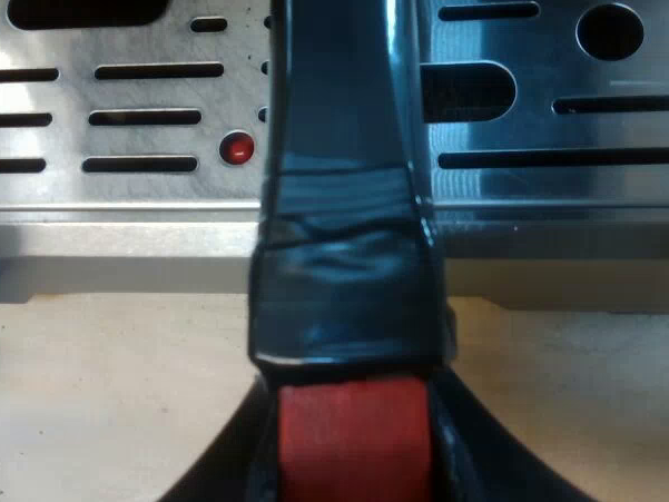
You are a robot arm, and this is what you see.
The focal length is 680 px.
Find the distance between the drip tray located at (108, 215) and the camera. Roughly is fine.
211 mm
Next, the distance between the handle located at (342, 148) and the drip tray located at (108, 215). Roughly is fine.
137 mm
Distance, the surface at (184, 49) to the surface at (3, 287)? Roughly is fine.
103 mm
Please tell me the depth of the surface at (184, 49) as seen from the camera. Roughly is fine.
221 mm
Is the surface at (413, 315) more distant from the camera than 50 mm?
yep
